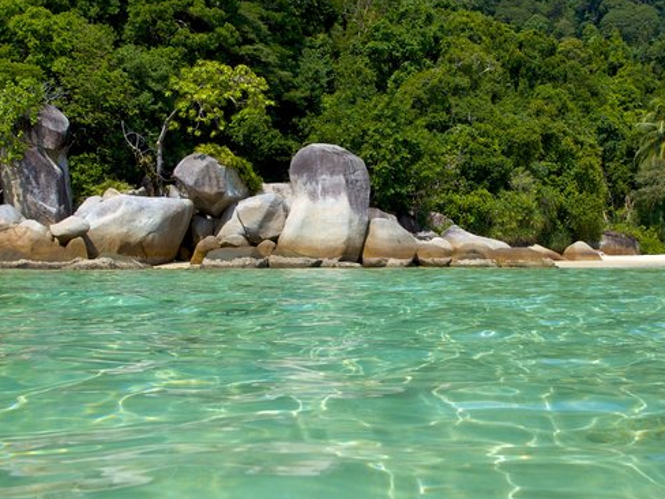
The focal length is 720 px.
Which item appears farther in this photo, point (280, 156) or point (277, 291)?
point (280, 156)

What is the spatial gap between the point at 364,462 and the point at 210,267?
13.4 metres

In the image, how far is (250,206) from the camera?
17.9m

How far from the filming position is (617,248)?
24564 millimetres

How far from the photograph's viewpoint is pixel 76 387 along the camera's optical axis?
4.13m

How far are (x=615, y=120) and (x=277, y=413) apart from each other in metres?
30.1

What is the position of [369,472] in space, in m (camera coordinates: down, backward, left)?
(0.77, -2.59, -0.14)

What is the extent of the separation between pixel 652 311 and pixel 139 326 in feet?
16.7

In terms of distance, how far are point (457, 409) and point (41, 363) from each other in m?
2.71

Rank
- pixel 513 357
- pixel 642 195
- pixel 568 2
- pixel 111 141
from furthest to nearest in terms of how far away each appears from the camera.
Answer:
pixel 568 2 → pixel 642 195 → pixel 111 141 → pixel 513 357

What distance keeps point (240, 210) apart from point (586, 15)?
5373 cm

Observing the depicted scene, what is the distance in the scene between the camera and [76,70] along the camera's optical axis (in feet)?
66.5

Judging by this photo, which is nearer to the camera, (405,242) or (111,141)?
(405,242)

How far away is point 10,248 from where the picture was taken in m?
15.1

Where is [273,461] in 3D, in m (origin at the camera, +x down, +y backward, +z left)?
(0.75, -2.71, 0.20)

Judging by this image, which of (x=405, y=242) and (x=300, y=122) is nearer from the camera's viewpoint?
(x=405, y=242)

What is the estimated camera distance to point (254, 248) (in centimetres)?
1727

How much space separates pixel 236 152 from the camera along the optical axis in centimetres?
2243

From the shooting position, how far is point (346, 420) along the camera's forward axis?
10.8 ft

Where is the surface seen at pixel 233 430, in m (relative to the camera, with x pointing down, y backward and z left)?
(0.75, -3.18, 0.39)

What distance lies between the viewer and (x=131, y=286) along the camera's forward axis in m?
10.7

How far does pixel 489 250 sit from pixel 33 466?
1688 centimetres

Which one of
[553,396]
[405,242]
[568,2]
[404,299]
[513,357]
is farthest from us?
[568,2]
